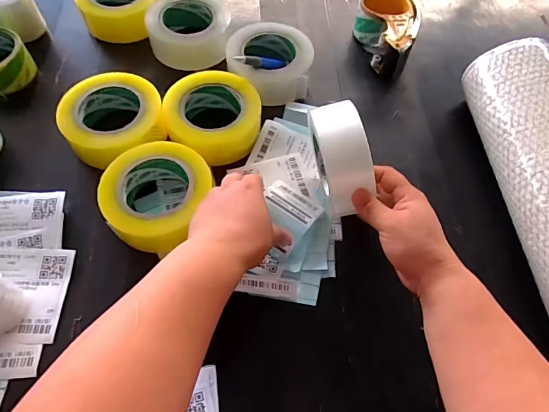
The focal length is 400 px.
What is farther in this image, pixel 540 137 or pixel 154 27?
pixel 154 27

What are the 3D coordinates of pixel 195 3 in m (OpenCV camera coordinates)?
(-0.120, -0.312, 0.620)

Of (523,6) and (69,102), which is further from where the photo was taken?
(523,6)

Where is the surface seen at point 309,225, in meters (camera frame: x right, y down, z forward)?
(0.041, 0.023, 0.467)

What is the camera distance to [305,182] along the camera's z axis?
0.51 meters

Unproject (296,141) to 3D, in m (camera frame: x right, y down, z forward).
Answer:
(0.031, -0.087, 0.536)

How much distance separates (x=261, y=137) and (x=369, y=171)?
18.6 cm

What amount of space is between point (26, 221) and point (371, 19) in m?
0.55

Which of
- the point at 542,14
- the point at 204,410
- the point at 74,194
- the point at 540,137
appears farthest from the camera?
the point at 542,14

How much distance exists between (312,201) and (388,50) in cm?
27.4

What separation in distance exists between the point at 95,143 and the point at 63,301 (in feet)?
0.61

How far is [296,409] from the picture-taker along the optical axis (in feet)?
1.29

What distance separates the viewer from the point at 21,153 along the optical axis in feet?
1.77

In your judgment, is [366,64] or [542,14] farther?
[542,14]

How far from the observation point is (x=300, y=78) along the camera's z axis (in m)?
0.55

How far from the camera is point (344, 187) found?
1.327 feet

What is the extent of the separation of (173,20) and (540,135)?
533mm

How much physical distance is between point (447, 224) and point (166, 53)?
0.47 m

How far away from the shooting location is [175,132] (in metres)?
0.50

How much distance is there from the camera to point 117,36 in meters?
0.63

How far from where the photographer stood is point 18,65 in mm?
567

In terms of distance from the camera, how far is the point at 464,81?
1.810 feet

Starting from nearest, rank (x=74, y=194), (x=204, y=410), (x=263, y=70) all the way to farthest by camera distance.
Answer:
(x=204, y=410), (x=74, y=194), (x=263, y=70)
